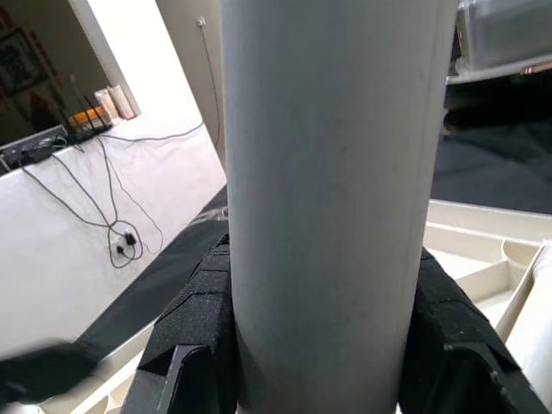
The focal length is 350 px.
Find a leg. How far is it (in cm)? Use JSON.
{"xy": [333, 172], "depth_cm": 5.3}
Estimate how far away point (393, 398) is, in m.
0.069
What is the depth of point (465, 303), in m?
0.066
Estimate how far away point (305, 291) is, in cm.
5.7
